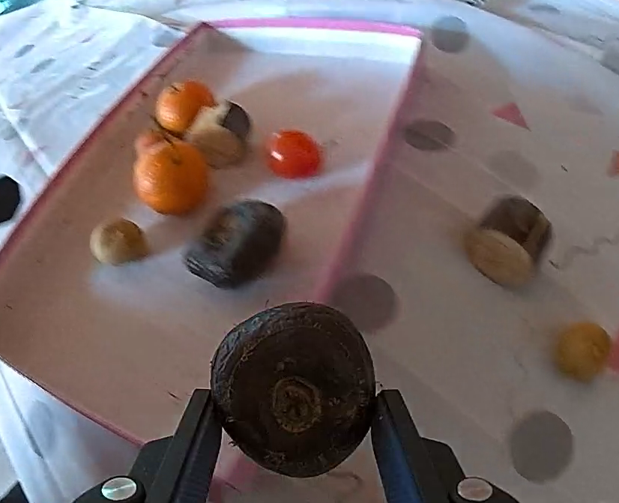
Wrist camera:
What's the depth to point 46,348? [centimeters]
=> It's roughly 21.7 cm from the lens.
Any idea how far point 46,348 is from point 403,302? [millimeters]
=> About 189 mm apart.
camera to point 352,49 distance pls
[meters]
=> Close to 0.320 m.
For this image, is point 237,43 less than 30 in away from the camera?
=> Yes.
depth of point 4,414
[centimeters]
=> Depth: 21.4 cm.
